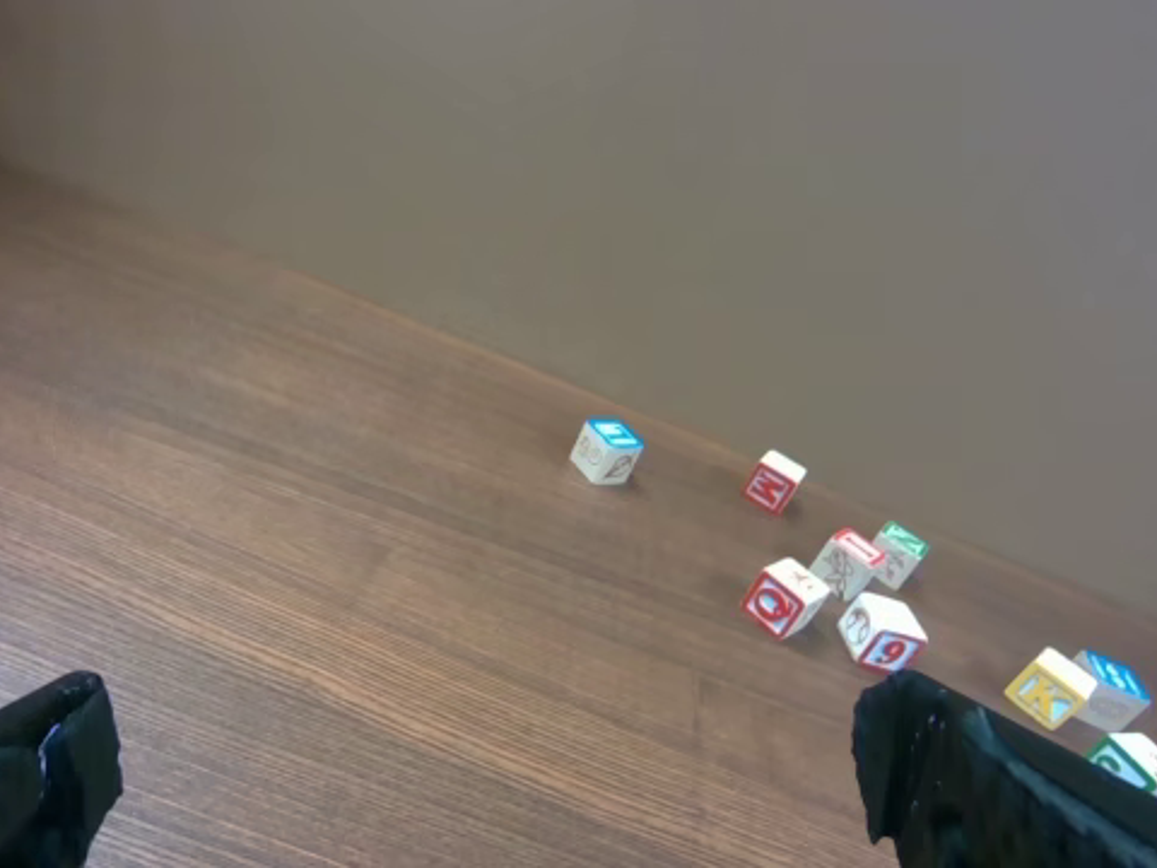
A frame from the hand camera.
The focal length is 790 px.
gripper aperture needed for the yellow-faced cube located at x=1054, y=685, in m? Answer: ~0.039 m
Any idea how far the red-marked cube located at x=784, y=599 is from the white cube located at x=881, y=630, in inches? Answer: ~2.2 in
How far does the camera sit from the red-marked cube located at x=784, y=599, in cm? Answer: ~42.5 cm
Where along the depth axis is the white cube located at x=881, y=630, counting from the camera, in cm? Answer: ~42.3 cm
